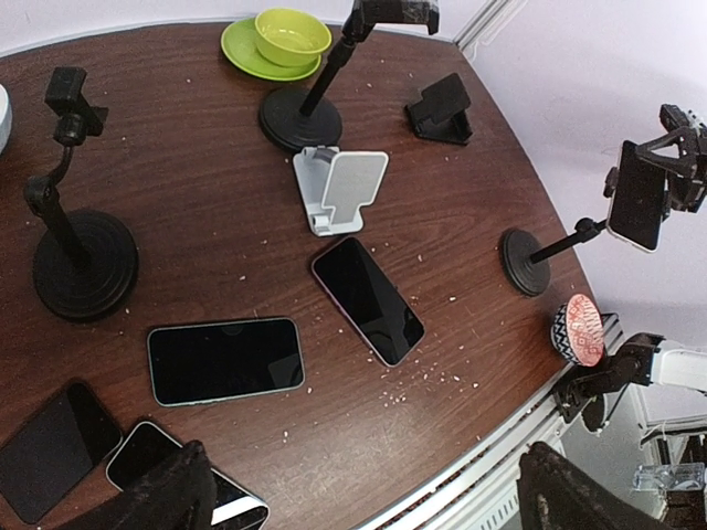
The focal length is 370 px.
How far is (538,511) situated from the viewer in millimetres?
78

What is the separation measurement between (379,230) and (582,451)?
496 mm

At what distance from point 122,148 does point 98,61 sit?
165mm

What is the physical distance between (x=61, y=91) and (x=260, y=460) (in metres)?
0.34

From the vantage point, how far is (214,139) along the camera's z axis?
0.40m

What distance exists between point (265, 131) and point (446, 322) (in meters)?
0.33

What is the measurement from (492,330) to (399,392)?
174 millimetres

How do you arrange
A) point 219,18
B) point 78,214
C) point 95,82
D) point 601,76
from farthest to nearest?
point 601,76 → point 219,18 → point 95,82 → point 78,214

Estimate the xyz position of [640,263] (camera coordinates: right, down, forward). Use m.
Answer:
(0.557, -0.025, 0.608)

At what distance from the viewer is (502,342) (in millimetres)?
492

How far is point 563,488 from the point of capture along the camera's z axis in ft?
0.22

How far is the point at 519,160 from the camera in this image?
67.0 cm

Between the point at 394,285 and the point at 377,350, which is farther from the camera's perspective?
the point at 394,285

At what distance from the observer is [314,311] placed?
0.39 meters

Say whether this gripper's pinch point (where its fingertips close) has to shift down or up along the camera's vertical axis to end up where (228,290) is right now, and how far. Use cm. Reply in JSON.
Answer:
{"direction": "up", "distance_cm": 3.8}

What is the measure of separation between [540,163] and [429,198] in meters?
0.39

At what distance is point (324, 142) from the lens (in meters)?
0.44

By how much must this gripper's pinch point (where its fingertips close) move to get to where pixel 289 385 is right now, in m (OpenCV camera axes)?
(-0.072, 0.054, 0.252)

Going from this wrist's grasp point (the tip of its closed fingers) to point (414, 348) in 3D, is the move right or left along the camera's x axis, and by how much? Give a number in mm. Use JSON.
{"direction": "right", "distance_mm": 58}

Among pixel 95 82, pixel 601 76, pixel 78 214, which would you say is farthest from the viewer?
pixel 601 76

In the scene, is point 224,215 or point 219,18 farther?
point 219,18

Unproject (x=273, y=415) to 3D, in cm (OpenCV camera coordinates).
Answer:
(-8.7, 13.5, 33.4)

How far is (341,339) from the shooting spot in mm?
391

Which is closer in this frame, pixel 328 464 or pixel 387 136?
pixel 328 464

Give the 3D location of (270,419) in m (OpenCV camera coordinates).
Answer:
(-0.090, 0.137, 0.331)

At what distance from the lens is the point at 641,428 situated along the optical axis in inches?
23.89

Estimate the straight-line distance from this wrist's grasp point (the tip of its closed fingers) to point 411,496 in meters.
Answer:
0.34
